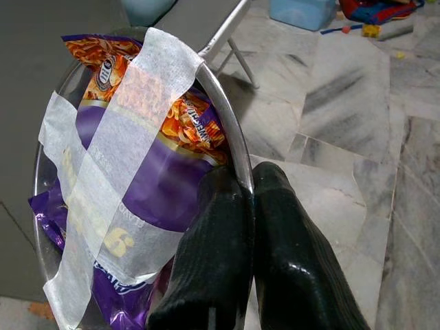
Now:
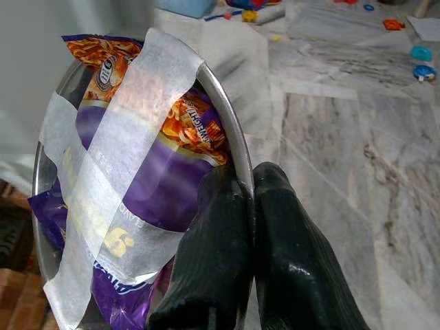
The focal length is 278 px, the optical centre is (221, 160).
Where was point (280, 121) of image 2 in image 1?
[399, 145]
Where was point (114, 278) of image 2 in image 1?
moved
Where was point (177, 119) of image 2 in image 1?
moved
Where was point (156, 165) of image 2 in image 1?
moved
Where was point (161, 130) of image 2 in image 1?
moved
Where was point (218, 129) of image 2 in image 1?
moved
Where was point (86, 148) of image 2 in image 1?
moved
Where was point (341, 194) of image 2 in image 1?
out of view
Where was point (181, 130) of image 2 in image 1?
moved
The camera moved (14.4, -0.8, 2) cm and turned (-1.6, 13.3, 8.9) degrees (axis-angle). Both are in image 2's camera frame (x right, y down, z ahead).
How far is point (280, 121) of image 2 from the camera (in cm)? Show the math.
In image 1: (399, 145)
Lens distortion: small
With the camera's turn undone = (399, 145) rotated by (1.6, -13.3, -8.9) degrees = (315, 119)
Parallax in x = 315 - 280 = 35 px
Pixels from centre = 315 - 221 = 94 px
Depth = (focal length · move right - pixels from centre · move ahead) / parallax = (278 · 14.4 - 94 · 2) / 35 = (4003.2 - 188) / 35 = 3815.2 / 35 = 109.0 cm
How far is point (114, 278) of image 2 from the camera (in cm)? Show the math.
In image 1: it moved, so can't triangulate
Depth ≈ 12.7 cm
